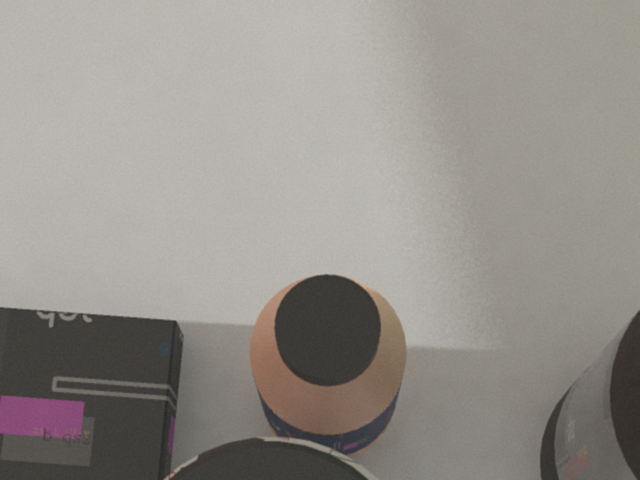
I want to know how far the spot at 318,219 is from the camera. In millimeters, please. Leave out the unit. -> 594
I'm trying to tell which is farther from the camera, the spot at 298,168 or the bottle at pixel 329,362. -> spot at 298,168
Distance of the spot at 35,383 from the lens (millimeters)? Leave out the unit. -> 550
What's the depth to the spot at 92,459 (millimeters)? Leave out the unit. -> 543
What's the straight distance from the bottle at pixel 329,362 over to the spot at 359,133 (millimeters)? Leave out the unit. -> 166
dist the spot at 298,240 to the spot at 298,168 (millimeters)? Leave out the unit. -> 27
